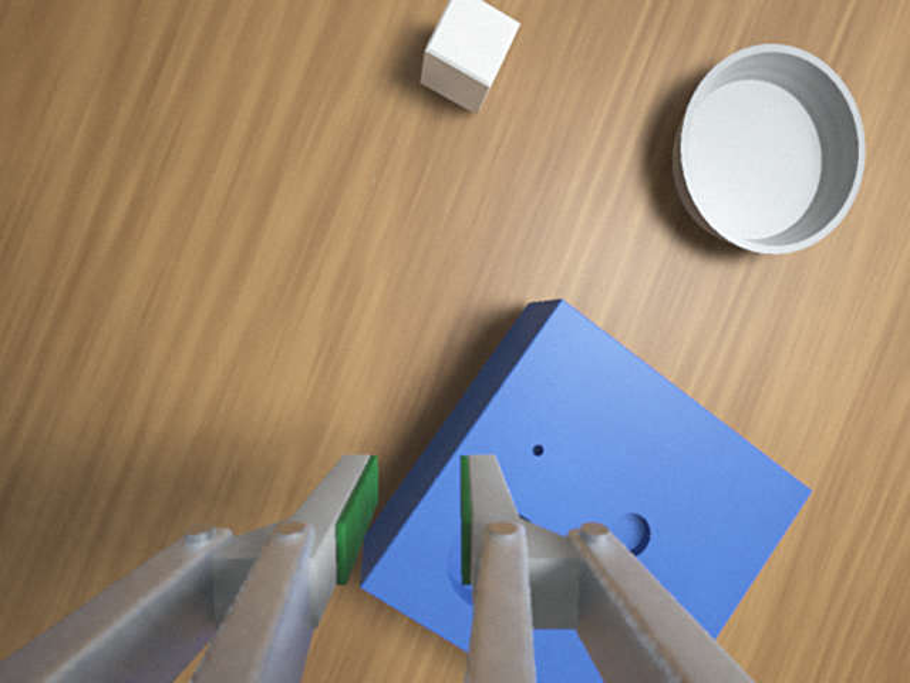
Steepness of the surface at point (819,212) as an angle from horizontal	68°
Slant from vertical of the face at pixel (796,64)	21°
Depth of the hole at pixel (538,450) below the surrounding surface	0.005 meters
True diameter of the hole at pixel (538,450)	0.004 meters
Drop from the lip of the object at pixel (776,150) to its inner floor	0.013 meters
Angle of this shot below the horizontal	81°
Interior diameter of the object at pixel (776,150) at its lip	0.078 meters
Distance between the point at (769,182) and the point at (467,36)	0.146 meters
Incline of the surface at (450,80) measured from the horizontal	90°
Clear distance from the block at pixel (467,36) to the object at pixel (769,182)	0.074 meters
